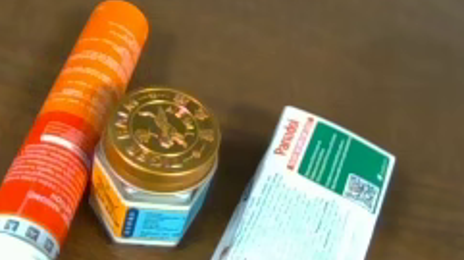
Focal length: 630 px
Can the hand, opened 0.7 inches, get around the gold-capped jar?
Answer: no
The length of the gold-capped jar is what?
Answer: ~2 inches
